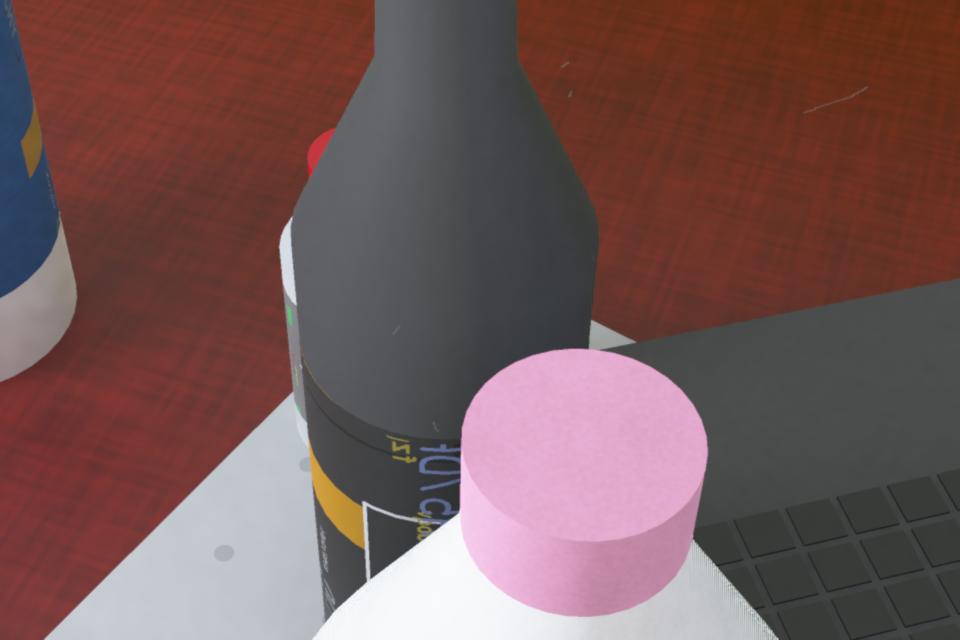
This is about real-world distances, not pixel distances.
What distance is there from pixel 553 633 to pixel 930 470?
1.318 ft

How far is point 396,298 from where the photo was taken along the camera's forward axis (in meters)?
0.38

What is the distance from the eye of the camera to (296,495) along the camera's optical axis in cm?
58.1

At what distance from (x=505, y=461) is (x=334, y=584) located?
29.4cm

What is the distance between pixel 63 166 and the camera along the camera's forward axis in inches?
27.39

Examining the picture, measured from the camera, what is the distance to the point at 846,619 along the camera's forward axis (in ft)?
1.75

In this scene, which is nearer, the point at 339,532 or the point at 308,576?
the point at 339,532

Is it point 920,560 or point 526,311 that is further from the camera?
point 920,560

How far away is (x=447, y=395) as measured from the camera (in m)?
0.40

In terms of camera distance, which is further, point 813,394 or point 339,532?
point 813,394

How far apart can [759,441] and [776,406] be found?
0.02 metres

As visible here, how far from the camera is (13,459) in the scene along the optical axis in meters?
0.59

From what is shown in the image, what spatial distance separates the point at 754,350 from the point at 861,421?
48mm

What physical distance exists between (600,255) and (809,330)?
0.09m

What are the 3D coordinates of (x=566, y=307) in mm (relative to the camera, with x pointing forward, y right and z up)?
(392, 21, 3)

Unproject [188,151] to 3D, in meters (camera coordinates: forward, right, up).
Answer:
(0.704, -0.124, 0.072)

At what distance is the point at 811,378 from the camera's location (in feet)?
1.99

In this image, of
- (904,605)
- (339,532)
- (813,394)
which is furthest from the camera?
(813,394)

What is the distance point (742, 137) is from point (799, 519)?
0.21 metres

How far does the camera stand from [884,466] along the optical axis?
0.58 metres

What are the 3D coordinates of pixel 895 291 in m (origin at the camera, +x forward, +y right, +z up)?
(0.639, 0.161, 0.011)

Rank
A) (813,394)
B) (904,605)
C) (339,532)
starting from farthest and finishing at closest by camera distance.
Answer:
(813,394) > (904,605) > (339,532)

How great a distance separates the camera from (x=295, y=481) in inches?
23.03
